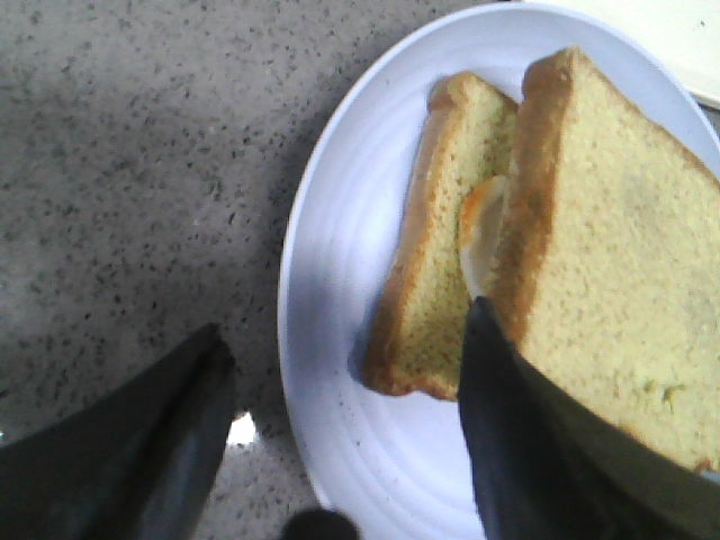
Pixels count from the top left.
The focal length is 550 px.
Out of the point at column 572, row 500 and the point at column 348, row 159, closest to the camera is the point at column 572, row 500.
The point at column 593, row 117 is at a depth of 18 centimetres.
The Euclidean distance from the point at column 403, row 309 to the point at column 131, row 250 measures 9 centimetres.
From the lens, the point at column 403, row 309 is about 18 centimetres away.
